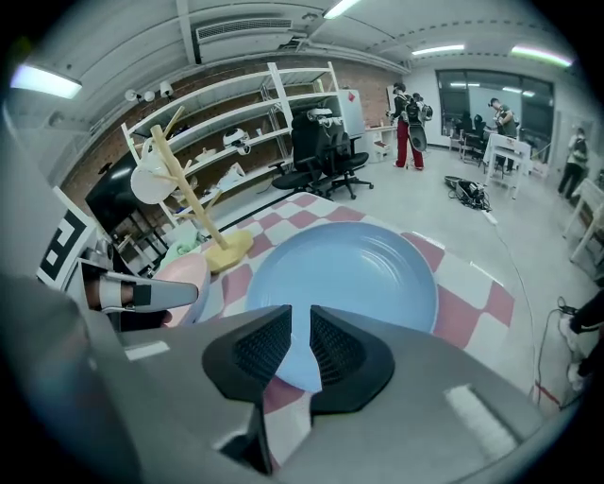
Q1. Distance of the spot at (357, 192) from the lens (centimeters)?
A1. That's 183.8 cm.

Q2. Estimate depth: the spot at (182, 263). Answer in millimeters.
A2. It's 319 mm away.

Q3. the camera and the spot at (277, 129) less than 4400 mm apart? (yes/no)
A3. yes

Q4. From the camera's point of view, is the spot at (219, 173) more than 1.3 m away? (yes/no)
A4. yes

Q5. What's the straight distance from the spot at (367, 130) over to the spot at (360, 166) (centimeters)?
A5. It comes to 76.9 cm.

